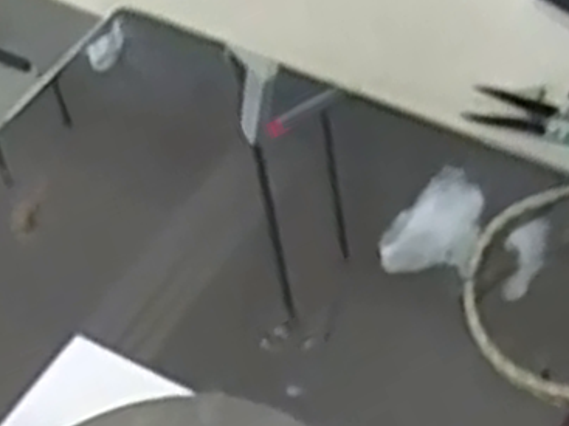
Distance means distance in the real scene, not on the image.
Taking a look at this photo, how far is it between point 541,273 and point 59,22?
0.267 meters

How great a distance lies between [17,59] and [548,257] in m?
0.262

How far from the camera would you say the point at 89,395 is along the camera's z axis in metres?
0.435

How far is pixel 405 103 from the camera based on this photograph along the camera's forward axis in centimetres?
53.5

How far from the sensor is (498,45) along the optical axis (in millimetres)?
546

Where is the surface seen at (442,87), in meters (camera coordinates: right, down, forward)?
(0.071, -0.056, 0.536)

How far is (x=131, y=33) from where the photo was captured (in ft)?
1.823

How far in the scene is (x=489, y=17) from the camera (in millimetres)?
560

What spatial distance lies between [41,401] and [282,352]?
87 millimetres

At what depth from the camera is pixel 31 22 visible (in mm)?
588

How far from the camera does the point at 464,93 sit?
1.742 ft

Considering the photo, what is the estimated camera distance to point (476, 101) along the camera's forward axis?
526 mm

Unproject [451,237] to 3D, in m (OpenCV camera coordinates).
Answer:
(0.064, 0.009, 0.458)

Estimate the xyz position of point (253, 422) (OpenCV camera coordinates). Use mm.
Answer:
(-11, 72, 416)

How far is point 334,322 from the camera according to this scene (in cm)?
44.1
